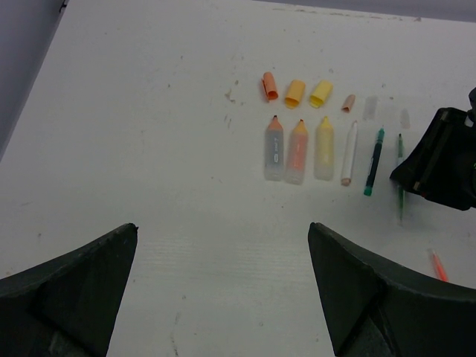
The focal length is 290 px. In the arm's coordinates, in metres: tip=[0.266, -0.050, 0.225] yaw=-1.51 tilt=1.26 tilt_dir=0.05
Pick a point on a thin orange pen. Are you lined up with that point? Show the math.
Thin orange pen: pixel (439, 268)
Spot straight below the gripper: (226, 274)
Offset right in the image ≈ 0.270 m
Offset up in the image ≈ 0.008 m
Image right, in the arm's axes = (cos(yaw), sin(yaw)) = (cos(-1.51), sin(-1.51)) = (0.061, -0.998)
Image up, in the arm's axes = (-sin(yaw), cos(yaw)) = (0.998, 0.061)
Move = offset right * image right + offset up * image up = 0.270 * (0.061, -0.998) + 0.008 * (0.998, 0.061) = (0.024, -0.269) m
Target = tip + move = (0.266, -0.050) + (0.024, -0.269) = (0.290, -0.319) m
Length of the move = sqrt(0.024^2 + (-0.269)^2) = 0.270 m
Lined up (within 0.02 m)? 0.270 >= 0.02, so no
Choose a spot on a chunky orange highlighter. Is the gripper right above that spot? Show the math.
Chunky orange highlighter: pixel (298, 145)
Spot straight below the gripper: (226, 274)
Offset right in the image ≈ 0.098 m
Offset up in the image ≈ 0.173 m
Image right, in the arm's axes = (cos(yaw), sin(yaw)) = (cos(-1.51), sin(-1.51)) = (0.061, -0.998)
Image up, in the arm's axes = (-sin(yaw), cos(yaw)) = (0.998, 0.061)
Move = offset right * image right + offset up * image up = 0.098 * (0.061, -0.998) + 0.173 * (0.998, 0.061) = (0.179, -0.087) m
Target = tip + move = (0.266, -0.050) + (0.179, -0.087) = (0.445, -0.137) m
Length of the move = sqrt(0.179^2 + (-0.087)^2) = 0.199 m
Lined up (within 0.02 m)? 0.199 >= 0.02, so no
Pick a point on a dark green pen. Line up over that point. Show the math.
Dark green pen: pixel (377, 149)
Spot straight below the gripper: (226, 274)
Offset right in the image ≈ 0.217 m
Offset up in the image ≈ 0.175 m
Image right, in the arm's axes = (cos(yaw), sin(yaw)) = (cos(-1.51), sin(-1.51)) = (0.061, -0.998)
Image up, in the arm's axes = (-sin(yaw), cos(yaw)) = (0.998, 0.061)
Move = offset right * image right + offset up * image up = 0.217 * (0.061, -0.998) + 0.175 * (0.998, 0.061) = (0.188, -0.206) m
Target = tip + move = (0.266, -0.050) + (0.188, -0.206) = (0.454, -0.256) m
Length of the move = sqrt(0.188^2 + (-0.206)^2) = 0.279 m
Lined up before moving (within 0.02 m)? 0.279 >= 0.02, so no
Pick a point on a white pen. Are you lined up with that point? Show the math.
White pen: pixel (347, 165)
Spot straight below the gripper: (226, 274)
Offset right in the image ≈ 0.167 m
Offset up in the image ≈ 0.146 m
Image right, in the arm's axes = (cos(yaw), sin(yaw)) = (cos(-1.51), sin(-1.51)) = (0.061, -0.998)
Image up, in the arm's axes = (-sin(yaw), cos(yaw)) = (0.998, 0.061)
Move = offset right * image right + offset up * image up = 0.167 * (0.061, -0.998) + 0.146 * (0.998, 0.061) = (0.156, -0.158) m
Target = tip + move = (0.266, -0.050) + (0.156, -0.158) = (0.422, -0.208) m
Length of the move = sqrt(0.156^2 + (-0.158)^2) = 0.222 m
Lined up (within 0.02 m)? 0.222 >= 0.02, so no
